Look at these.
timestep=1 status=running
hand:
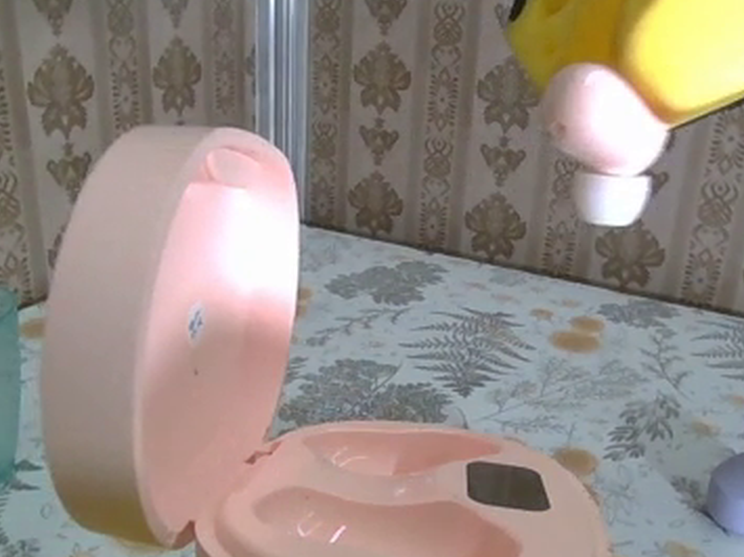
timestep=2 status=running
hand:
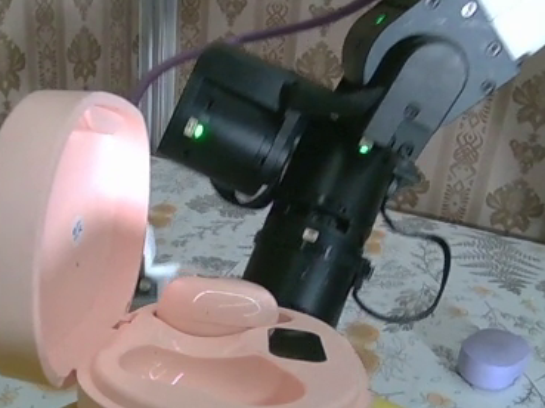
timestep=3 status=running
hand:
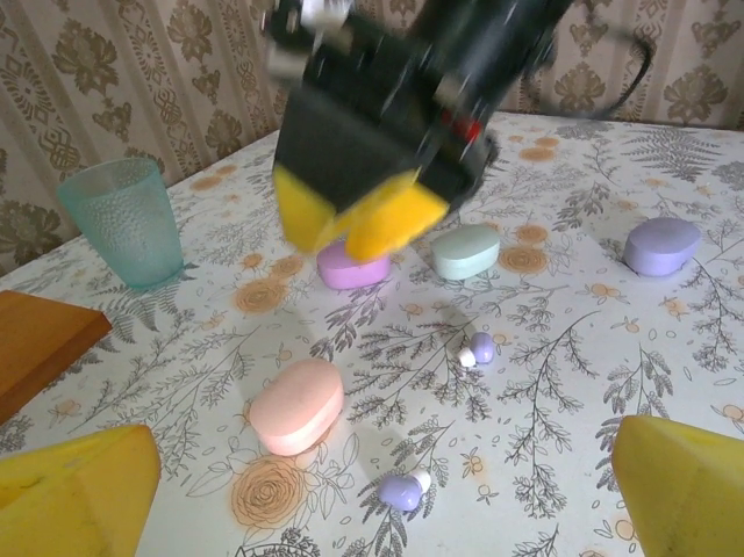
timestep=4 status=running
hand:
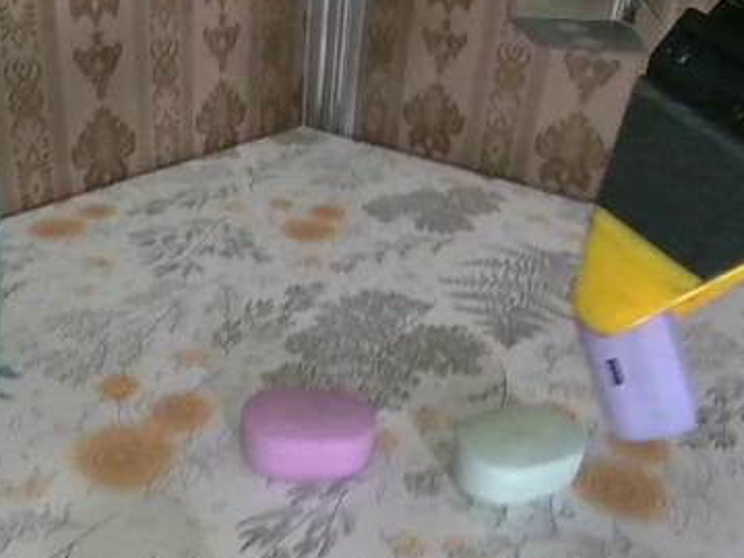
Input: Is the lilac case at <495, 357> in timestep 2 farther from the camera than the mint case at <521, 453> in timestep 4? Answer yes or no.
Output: yes
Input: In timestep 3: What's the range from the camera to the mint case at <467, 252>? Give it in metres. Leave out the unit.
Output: 0.352
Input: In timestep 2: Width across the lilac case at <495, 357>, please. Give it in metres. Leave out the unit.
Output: 0.046
